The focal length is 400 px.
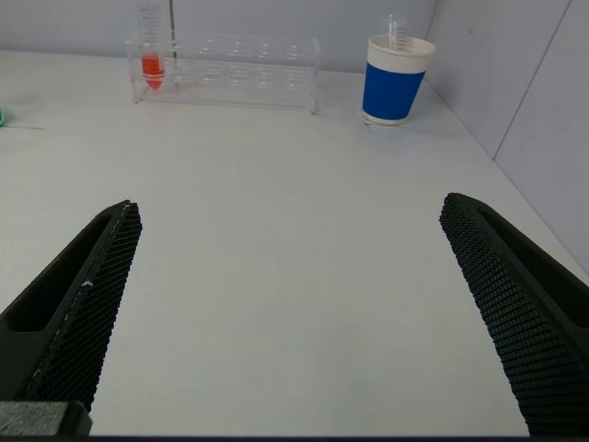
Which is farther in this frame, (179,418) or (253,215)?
(253,215)

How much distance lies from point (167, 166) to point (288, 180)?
0.121 metres

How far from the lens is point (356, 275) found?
0.303m

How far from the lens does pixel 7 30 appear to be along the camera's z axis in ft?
1.996

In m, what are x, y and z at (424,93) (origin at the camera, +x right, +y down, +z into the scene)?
(0.193, -0.191, 0.619)

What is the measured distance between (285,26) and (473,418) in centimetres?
59.4

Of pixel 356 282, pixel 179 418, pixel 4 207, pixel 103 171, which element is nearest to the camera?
pixel 179 418

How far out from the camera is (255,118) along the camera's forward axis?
49.5cm

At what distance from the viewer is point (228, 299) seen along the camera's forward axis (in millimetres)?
270

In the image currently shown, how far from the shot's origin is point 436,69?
635 millimetres

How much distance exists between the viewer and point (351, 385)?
23.1 cm

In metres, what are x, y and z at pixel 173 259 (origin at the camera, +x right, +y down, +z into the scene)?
(-0.091, 0.029, 0.293)

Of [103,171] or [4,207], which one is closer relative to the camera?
[4,207]

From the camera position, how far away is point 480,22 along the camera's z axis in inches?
20.28

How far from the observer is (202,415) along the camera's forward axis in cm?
20.6

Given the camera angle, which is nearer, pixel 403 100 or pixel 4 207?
pixel 4 207

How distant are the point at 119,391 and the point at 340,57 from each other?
2.005ft

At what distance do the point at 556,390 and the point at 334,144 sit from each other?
40.1cm

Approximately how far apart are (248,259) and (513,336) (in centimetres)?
22.6

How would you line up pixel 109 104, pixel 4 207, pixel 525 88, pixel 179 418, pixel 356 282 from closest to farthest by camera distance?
pixel 179 418
pixel 356 282
pixel 4 207
pixel 525 88
pixel 109 104

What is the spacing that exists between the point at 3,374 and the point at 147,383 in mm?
169

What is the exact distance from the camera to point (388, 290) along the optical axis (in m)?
0.294

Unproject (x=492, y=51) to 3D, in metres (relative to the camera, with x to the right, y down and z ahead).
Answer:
(0.228, -0.197, 0.484)
